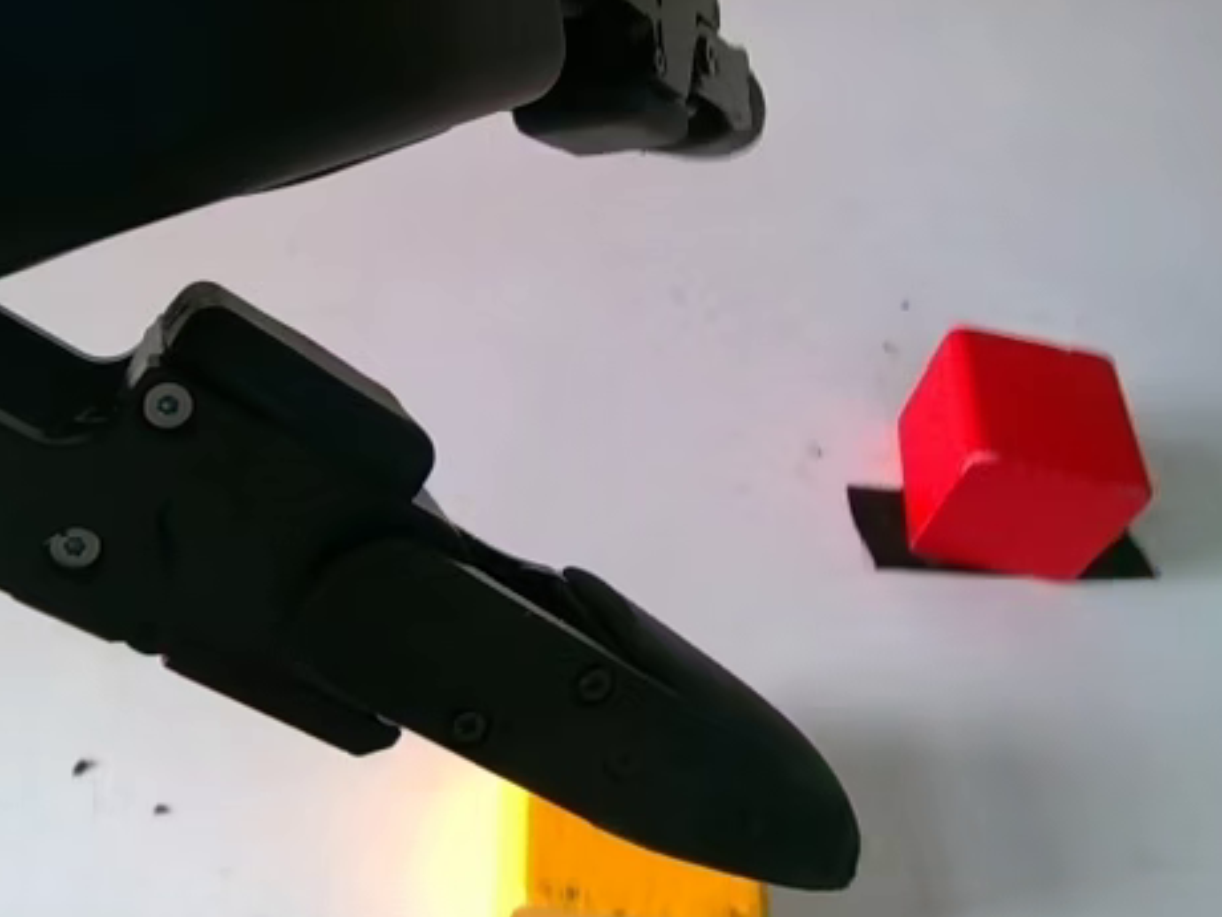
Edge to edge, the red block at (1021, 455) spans 0.064 metres.
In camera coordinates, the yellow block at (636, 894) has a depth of 0.181 metres.
